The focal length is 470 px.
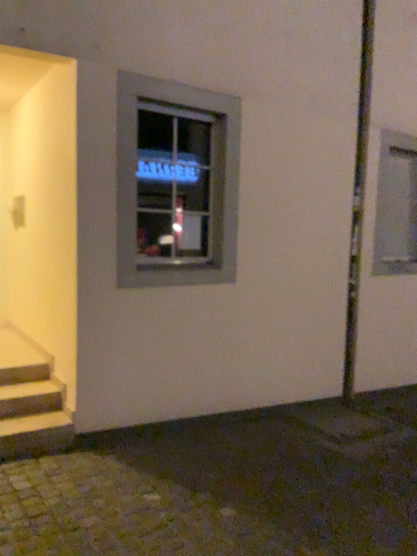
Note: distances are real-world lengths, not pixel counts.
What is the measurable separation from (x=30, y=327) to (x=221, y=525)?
305 centimetres

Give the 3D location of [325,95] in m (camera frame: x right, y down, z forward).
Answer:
(1.11, -1.66, 4.41)

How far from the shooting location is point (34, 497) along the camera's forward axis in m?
2.58

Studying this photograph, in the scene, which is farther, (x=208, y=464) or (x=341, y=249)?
(x=341, y=249)

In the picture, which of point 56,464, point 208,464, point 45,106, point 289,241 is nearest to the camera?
point 56,464

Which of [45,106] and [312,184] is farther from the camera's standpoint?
[312,184]

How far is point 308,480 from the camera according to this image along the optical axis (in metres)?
3.09

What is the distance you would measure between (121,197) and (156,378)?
1.40 m

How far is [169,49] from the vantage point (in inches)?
137

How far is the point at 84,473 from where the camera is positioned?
2.87 m

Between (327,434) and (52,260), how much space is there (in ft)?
8.97

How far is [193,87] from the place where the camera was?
11.9ft

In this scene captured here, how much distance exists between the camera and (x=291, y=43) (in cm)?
411

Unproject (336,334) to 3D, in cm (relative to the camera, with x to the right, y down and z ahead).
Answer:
(131, 63, 475)

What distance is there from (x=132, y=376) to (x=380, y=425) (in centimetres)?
241

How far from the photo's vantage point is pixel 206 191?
12.9ft

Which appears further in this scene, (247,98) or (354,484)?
(247,98)

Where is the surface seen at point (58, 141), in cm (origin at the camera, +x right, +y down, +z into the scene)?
(-119, -104, 375)

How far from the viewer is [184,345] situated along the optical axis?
3.76 meters

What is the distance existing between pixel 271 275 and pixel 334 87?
192cm

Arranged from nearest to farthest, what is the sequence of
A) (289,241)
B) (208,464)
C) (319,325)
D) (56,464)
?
(56,464) < (208,464) < (289,241) < (319,325)

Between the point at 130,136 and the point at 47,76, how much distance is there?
104cm

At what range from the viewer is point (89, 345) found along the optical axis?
3.31 meters
